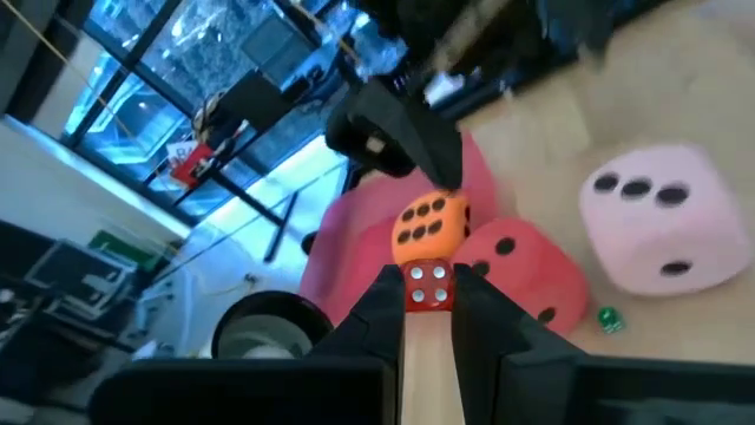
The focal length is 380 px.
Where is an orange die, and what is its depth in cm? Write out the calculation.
Pixel: (431, 228)
Edges: (393, 231), (468, 221)
Size in pixels = sqrt((468 - 393)^2 + (231 - 221)^2) = 76 px
Actual size: about 8.8 cm
Distance = focal length * actual size / size in pixels = 380 * 8.8 / 76 = 44.0 cm
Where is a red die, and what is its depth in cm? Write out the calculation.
Pixel: (510, 253)
Edges: (475, 231), (585, 307)
Size in pixels = sqrt((585 - 475)^2 + (307 - 231)^2) = 134 px
Actual size: about 10.7 cm
Distance = focal length * actual size / size in pixels = 380 * 10.7 / 134 = 30.3 cm
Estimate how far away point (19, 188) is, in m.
3.241
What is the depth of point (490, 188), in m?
0.505
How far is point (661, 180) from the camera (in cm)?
26.9
